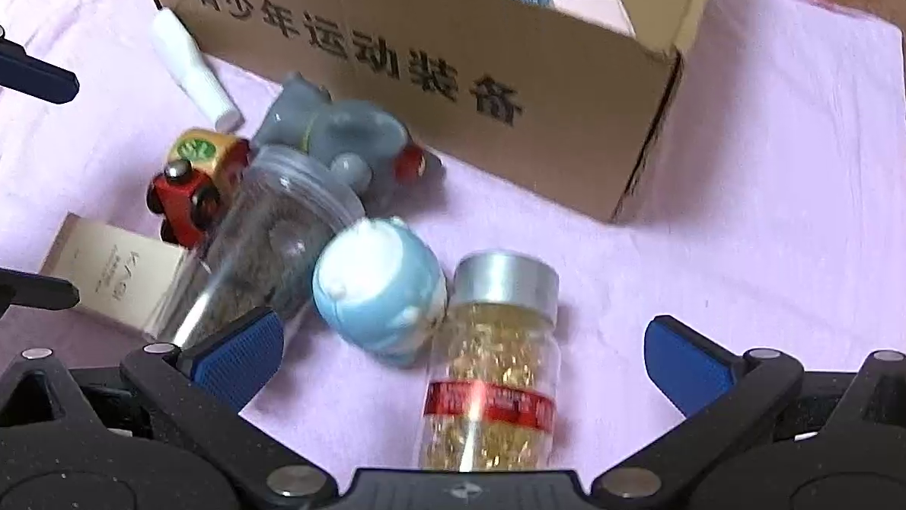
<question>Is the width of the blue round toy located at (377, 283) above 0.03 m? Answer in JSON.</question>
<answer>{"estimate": true}</answer>
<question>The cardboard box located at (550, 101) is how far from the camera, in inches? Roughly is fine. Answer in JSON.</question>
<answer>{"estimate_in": 8}</answer>
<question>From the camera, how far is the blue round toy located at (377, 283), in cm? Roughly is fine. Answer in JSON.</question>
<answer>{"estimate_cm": 18}</answer>
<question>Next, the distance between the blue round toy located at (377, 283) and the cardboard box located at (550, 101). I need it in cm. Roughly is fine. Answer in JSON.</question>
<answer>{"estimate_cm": 9}</answer>
